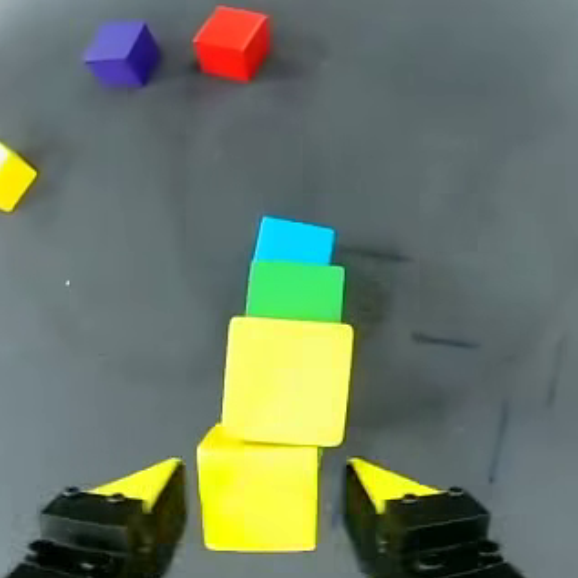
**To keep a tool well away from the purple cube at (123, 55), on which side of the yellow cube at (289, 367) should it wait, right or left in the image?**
right

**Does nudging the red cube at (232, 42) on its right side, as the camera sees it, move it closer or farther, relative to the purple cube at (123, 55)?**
closer

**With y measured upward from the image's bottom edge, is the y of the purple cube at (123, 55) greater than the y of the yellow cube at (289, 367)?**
yes

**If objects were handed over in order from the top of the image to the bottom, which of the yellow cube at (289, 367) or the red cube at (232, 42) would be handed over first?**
the red cube

